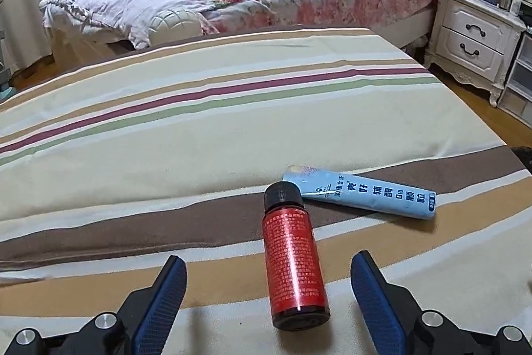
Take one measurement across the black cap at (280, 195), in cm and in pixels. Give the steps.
True span ≈ 1.8 cm
Edges: (264, 198), (300, 192)
Span in pixels = √((300 − 264)² + (198 − 192)²) = 36 px
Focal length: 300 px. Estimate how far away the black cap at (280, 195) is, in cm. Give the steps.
Depth = focal length × true span ÷ span in pixels = 300 × 1.8 ÷ 36 = 15.0 cm
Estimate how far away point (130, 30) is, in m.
0.460
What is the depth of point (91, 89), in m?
0.268
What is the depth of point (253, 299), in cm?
13.0
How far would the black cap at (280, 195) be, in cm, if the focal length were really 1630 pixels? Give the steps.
Depth = focal length × true span ÷ span in pixels = 1630 × 1.8 ÷ 36 = 81.5 cm
